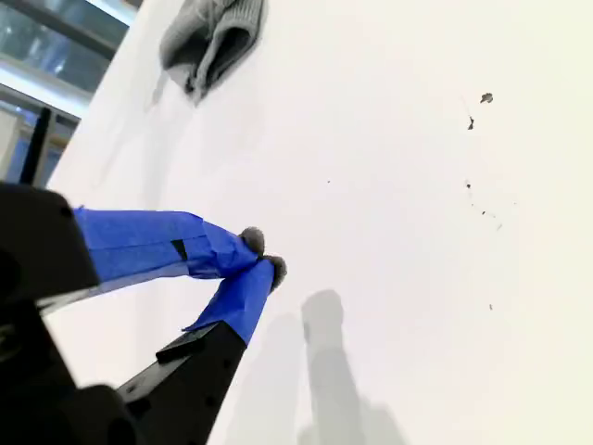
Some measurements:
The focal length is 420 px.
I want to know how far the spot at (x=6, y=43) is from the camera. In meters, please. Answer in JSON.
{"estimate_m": 2.221}
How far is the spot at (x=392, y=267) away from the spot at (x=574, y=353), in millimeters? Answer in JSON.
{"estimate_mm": 55}
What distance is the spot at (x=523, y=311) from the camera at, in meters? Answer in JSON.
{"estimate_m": 0.102}
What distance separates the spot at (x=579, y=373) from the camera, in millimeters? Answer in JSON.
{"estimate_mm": 90}
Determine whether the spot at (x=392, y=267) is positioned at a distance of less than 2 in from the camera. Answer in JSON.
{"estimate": false}
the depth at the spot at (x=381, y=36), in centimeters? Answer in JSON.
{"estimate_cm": 17.3}
